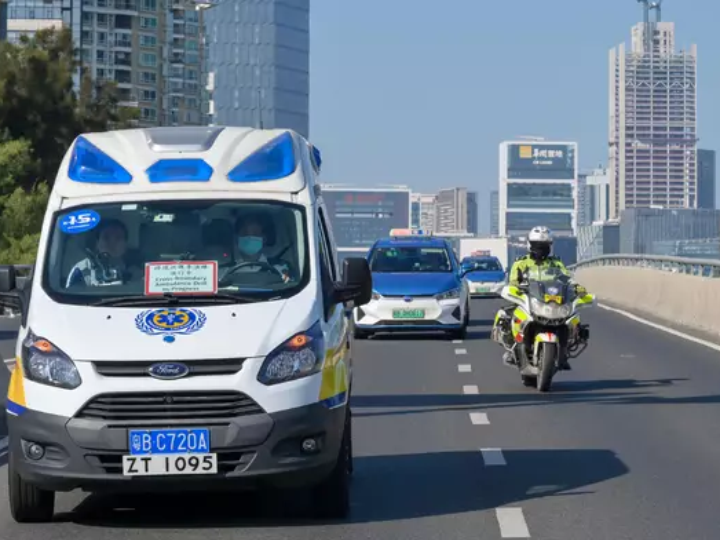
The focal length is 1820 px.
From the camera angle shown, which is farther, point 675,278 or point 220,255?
point 675,278

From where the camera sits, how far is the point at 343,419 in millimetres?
9421

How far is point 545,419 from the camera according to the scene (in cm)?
1516

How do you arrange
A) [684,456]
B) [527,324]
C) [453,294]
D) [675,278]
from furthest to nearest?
1. [675,278]
2. [453,294]
3. [527,324]
4. [684,456]

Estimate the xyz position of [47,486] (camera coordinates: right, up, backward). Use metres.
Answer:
(-1.56, -1.08, -9.03)

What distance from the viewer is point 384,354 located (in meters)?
24.6

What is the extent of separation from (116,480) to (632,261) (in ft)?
151

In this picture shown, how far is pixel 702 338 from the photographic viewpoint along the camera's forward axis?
2857 cm

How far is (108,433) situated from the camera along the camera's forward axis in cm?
880

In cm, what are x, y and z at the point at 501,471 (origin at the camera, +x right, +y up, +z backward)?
(90, -129, -1160)

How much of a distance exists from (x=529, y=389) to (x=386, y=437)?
4958 millimetres

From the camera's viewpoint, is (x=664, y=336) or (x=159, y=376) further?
(x=664, y=336)

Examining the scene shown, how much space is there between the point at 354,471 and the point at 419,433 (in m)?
2.49

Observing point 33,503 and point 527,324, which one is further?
point 527,324

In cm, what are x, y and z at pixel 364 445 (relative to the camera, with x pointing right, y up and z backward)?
(3, -127, -1313)

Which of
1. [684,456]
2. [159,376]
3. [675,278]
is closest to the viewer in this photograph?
[159,376]

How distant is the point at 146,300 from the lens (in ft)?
30.8

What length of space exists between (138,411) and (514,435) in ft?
17.9

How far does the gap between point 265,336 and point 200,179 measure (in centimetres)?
138

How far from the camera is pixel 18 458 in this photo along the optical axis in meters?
9.06

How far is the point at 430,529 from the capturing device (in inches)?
362

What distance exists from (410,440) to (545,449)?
3.76ft

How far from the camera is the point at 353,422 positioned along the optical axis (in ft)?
49.2
